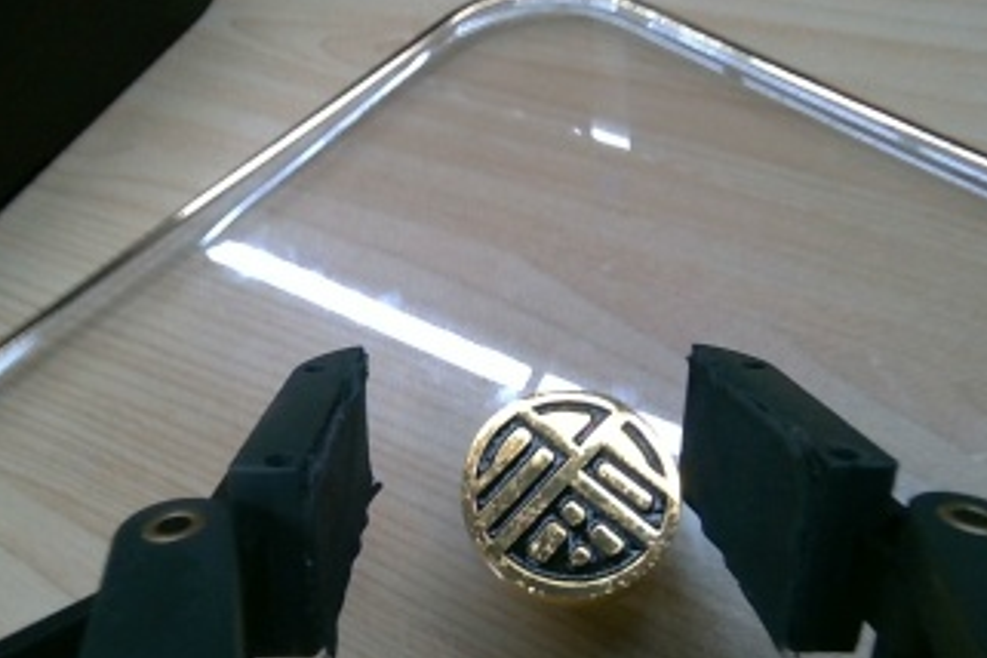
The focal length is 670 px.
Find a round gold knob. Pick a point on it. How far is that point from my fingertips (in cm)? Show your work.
Where the fingertips would meet: pixel (522, 386), depth: about 11.2 cm
Round gold knob: pixel (573, 475), depth: about 10.6 cm
Forward = object depth - fingertip depth = 10.6 - 11.2 = -0.6 cm
Right of the fingertips: about 0.8 cm
Down from the fingertips: about 1.4 cm
Total distance = sqrt(forward^2 + right^2 + down^2) = sqrt((-0.6)^2 + 0.8^2 + 1.4^2) = 1.7 cm
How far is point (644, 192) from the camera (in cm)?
16.6
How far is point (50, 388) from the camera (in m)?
0.160
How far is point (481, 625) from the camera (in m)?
0.121
